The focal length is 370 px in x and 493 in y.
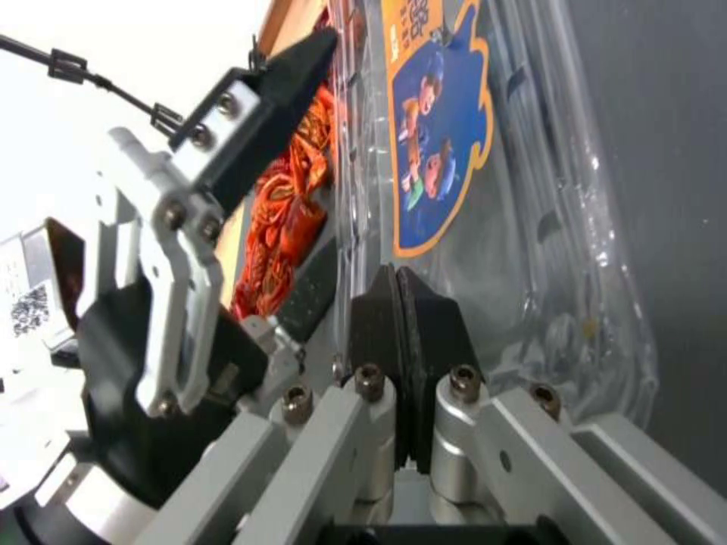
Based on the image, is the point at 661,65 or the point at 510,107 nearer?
the point at 661,65

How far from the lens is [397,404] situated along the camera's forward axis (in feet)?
0.331

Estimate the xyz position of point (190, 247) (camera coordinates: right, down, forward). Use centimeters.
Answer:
(-4.5, -0.5, 9.5)

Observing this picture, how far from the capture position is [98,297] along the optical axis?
0.109m

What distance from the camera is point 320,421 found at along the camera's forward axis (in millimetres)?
78

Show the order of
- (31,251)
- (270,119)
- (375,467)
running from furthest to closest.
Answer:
(31,251), (270,119), (375,467)

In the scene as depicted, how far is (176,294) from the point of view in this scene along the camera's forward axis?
0.308 ft

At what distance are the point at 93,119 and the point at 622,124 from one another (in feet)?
3.051

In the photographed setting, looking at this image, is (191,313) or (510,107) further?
(510,107)

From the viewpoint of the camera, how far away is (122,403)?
106 mm

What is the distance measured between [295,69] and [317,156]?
0.467 ft

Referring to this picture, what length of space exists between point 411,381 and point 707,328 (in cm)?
6.9

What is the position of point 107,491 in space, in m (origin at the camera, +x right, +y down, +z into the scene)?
(-0.080, 0.051, 0.113)

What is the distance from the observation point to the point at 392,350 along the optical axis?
10.8cm

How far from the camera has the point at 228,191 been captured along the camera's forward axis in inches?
4.11

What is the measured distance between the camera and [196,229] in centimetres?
9.6

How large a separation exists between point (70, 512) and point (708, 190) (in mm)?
184

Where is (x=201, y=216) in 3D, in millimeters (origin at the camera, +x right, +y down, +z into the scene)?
(-43, -11, 96)

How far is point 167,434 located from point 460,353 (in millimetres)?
96

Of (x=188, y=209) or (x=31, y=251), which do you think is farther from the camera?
(x=31, y=251)

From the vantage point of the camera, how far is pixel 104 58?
2.167ft

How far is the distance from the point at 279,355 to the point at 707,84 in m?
0.161

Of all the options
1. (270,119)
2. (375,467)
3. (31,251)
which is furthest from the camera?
(31,251)
